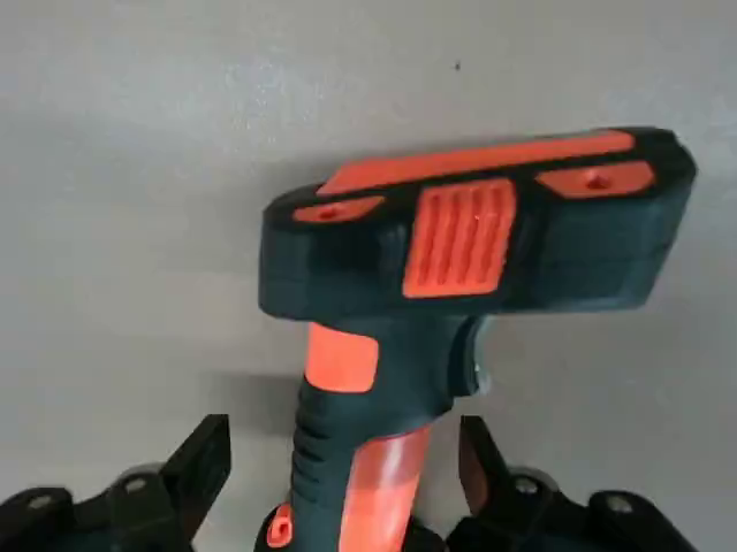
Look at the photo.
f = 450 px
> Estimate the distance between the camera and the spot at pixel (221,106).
6.0 inches
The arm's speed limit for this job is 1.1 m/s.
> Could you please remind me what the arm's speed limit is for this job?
1.1 m/s
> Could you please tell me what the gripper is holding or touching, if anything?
Nothing, the jaws look open
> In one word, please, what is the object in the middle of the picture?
Scanner
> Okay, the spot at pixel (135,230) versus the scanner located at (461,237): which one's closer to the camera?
The scanner located at (461,237)
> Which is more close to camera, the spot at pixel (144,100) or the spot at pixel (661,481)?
The spot at pixel (144,100)
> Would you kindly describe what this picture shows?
A black-and-orange handheld scanner lies on a plain greyish surface, with the two black jaws of a gripper on either side of its handle.
